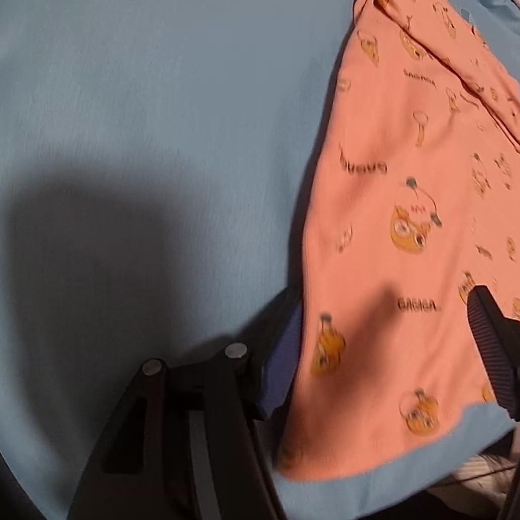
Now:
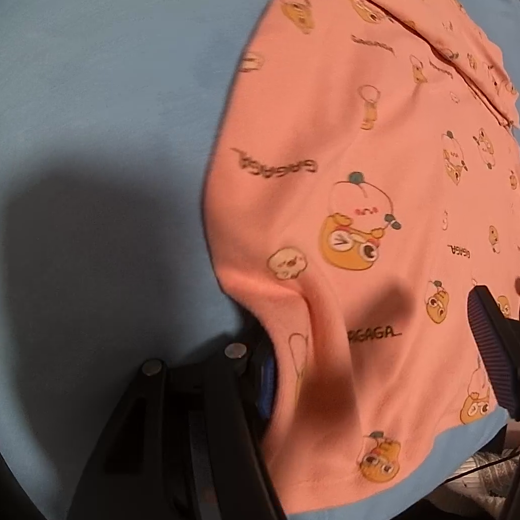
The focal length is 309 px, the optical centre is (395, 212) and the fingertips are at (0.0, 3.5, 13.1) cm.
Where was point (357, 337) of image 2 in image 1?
[411, 305]
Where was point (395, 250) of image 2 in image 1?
[437, 242]
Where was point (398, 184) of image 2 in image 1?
[440, 192]
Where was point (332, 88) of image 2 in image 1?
[394, 110]
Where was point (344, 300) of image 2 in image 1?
[403, 274]
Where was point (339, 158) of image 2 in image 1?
[400, 166]
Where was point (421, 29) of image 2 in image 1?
[453, 65]
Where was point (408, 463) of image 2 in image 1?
[445, 421]
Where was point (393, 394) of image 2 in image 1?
[433, 360]
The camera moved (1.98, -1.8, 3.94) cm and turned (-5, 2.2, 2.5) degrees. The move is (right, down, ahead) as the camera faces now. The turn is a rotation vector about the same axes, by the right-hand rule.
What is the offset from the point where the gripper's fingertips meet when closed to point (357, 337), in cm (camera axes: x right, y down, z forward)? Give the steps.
In image 1: (411, 305)
Lens distortion: too large to triangulate
Estimated depth ~ 12.2 cm
Right of the camera ~ -1.6 cm
Down from the camera ~ 5.3 cm
Offset = (right, down, depth) - fingertips = (-1.6, 5.3, 12.2) - (0.0, 3.5, 13.1) = (-1.6, 1.8, -0.9) cm
Is that point where the fingertips would close? maybe
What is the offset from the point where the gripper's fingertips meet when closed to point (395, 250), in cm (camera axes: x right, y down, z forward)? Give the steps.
In image 1: (437, 242)
Lens distortion: small
Corrected for the turn = (437, 242) rotated by (5, -2.2, -2.5) degrees = (425, 213)
Shift in y = 213 - 250 = -37 px
Pixels from centre = 213 - 212 = 1 px
Depth = (focal length * move down - pixels from centre * move ahead) / shift = (309 * (-1.8) - 1 * 3.94) / (-37) = (-556.2 - 3.94) / (-37) = -560.14 / (-37) = 15.1 cm
Right of the camera = (x - centre x) * depth / focal length = (395 - 395) * 15.1 / 309 = 0.0 cm
Down from the camera = (y - centre y) * depth / focal length = (250 - 212) * 15.1 / 309 = 1.9 cm
Offset = (right, down, depth) - fingertips = (0.0, 1.9, 15.1) - (0.0, 3.5, 13.1) = (0.0, -1.6, 2.0) cm
Is that point where the fingertips would close? no
